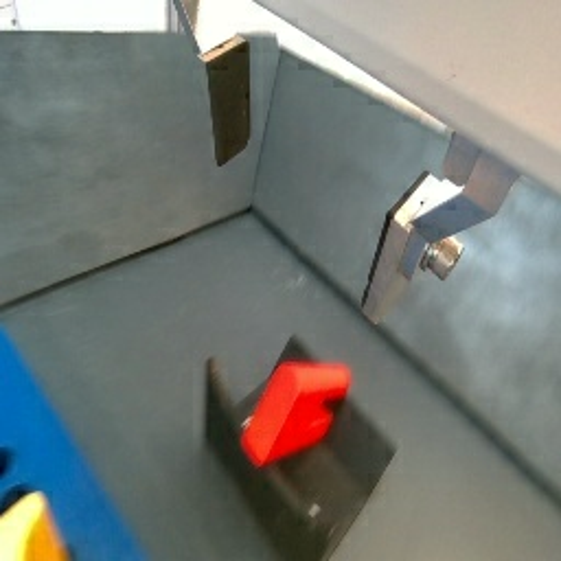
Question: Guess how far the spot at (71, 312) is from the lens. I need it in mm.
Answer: approximately 357 mm

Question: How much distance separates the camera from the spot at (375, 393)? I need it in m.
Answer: approximately 0.356 m

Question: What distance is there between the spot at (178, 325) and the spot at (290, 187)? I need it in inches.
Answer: approximately 9.2 in

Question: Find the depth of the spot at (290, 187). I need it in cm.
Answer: approximately 50.8 cm

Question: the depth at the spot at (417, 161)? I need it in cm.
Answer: approximately 43.9 cm

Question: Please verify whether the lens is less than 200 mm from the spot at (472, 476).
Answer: nope

